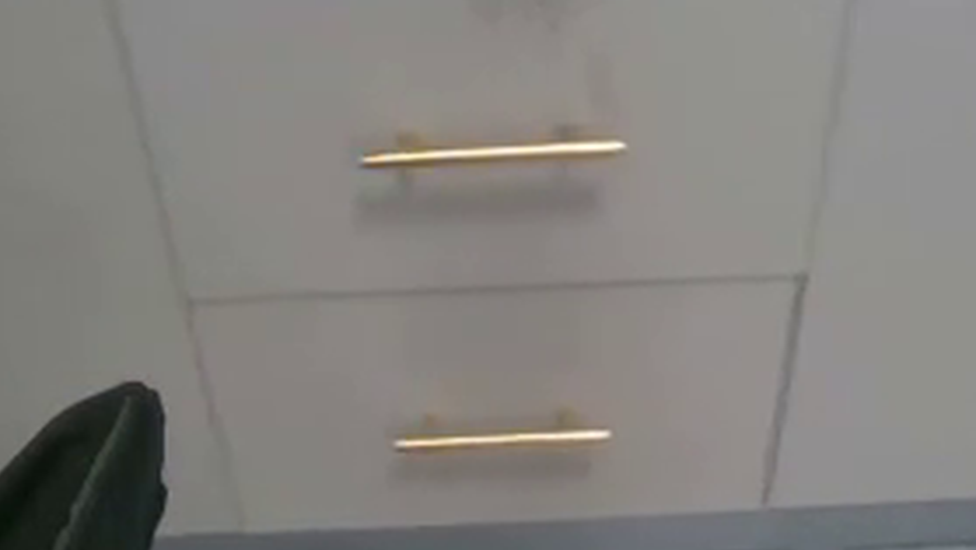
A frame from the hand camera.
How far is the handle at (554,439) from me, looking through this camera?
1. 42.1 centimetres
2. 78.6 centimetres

2.

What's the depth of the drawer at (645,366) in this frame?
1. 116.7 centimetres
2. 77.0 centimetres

2.

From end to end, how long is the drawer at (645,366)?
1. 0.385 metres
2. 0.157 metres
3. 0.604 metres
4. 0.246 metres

1.

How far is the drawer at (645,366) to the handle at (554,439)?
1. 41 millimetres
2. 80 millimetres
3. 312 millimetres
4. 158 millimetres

2.

